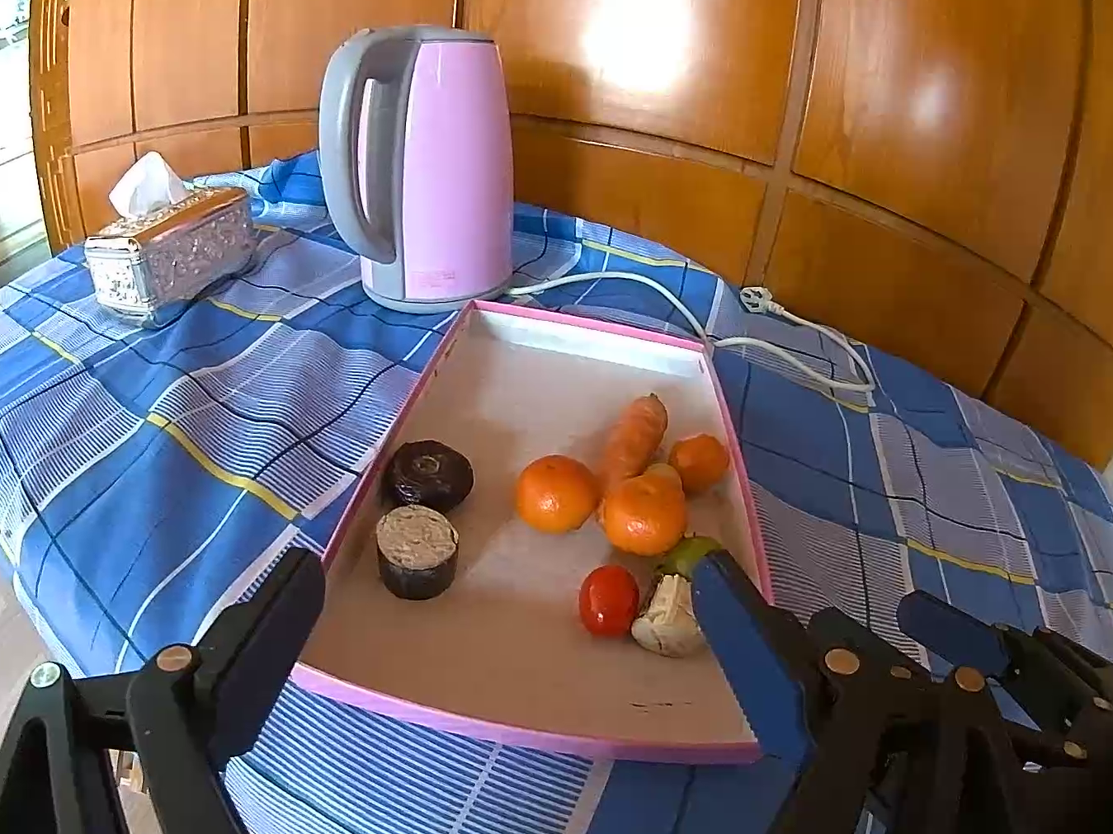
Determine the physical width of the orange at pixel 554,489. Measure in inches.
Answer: 1.5 inches
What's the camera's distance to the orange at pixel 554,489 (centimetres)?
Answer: 23.0 centimetres
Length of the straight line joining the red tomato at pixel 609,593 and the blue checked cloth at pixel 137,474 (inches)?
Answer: 10.7 inches
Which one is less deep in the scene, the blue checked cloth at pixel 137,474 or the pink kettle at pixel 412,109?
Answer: The blue checked cloth
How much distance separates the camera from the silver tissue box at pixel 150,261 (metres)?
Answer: 0.367 metres
